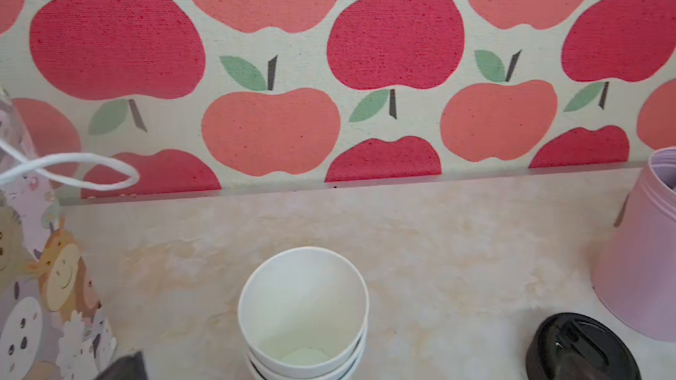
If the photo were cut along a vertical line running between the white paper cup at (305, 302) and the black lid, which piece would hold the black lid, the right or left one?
right
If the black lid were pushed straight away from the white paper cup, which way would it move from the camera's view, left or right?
right
